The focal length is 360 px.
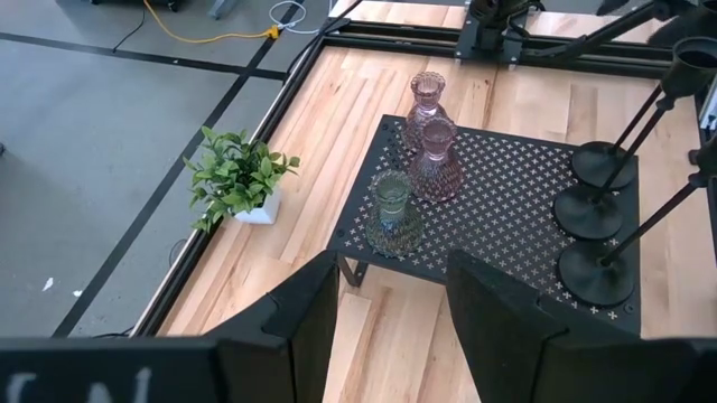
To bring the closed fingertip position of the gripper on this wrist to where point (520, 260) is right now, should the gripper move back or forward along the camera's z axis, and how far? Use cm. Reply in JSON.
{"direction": "forward", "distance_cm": 27.5}

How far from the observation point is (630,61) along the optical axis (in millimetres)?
669

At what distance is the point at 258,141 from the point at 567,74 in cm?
59.0

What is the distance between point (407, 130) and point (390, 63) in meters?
0.36

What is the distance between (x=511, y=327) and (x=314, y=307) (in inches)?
1.51

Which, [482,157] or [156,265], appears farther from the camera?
[156,265]

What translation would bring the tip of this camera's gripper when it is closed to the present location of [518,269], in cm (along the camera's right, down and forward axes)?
(15.5, 4.9, 27.0)

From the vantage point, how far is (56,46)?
8.619 ft

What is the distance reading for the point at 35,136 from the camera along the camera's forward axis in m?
2.14

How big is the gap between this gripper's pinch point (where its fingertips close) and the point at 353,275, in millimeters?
398

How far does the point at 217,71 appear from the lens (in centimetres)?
224.0

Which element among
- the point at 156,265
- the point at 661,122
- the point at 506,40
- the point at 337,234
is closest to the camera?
the point at 337,234

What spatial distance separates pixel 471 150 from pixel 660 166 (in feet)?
1.14

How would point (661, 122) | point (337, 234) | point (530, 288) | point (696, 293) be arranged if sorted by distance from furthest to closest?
point (661, 122), point (696, 293), point (337, 234), point (530, 288)

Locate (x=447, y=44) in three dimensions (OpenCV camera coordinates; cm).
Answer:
(18.3, -34.1, 76.6)

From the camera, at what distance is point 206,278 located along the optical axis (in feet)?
1.88

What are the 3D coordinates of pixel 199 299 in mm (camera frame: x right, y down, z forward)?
(-248, 145, 553)

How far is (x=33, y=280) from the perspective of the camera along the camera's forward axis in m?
1.63

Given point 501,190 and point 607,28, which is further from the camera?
point 607,28

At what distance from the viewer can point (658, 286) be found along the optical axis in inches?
18.83

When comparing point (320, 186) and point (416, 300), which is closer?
point (416, 300)

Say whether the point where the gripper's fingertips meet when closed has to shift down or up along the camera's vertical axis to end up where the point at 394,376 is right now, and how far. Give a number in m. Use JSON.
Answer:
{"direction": "down", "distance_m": 0.202}

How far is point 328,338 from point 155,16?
3.31m

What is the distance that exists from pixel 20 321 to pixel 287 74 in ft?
5.68

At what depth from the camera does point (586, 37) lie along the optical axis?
0.65m

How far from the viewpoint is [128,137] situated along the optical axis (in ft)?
6.68

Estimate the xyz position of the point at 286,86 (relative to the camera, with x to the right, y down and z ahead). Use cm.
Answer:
(-15.8, -24.8, 75.9)
